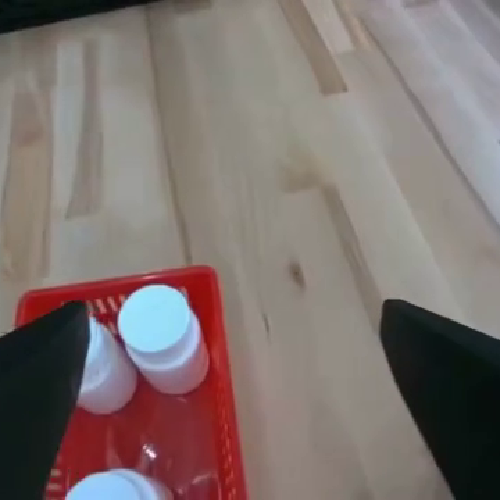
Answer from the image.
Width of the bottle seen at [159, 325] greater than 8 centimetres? No
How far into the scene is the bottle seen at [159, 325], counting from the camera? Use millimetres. 218 millimetres
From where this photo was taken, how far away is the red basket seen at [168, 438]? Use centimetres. 25.8 centimetres
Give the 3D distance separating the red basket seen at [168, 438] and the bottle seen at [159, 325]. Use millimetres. 82 millimetres
